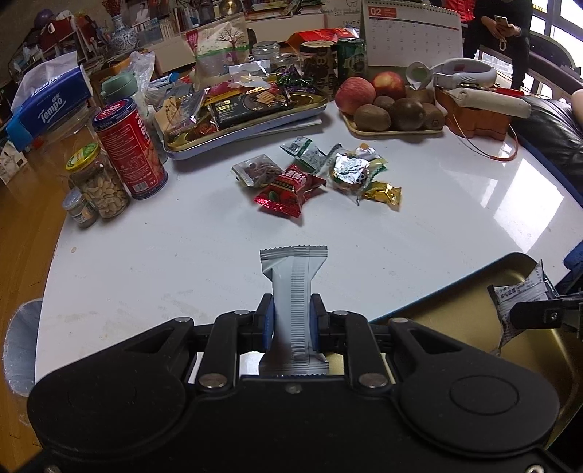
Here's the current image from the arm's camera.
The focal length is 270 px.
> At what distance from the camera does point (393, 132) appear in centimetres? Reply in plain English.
Point (393, 132) sits about 42.7 cm away.
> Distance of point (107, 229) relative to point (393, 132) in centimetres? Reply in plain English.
Estimated: 51.6 cm.
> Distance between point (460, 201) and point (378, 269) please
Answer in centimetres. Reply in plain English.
roughly 18.0 cm
